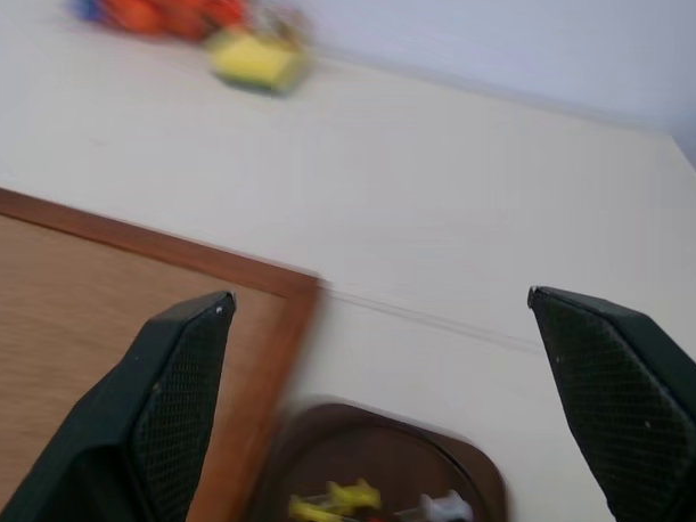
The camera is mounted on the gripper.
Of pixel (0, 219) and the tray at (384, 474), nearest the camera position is the tray at (384, 474).
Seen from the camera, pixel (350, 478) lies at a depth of 161 mm.
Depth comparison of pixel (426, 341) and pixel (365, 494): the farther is pixel (426, 341).
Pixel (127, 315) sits 198 mm from the camera.
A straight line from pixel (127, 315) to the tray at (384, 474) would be 130 mm long.
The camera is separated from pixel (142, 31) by 493 mm.
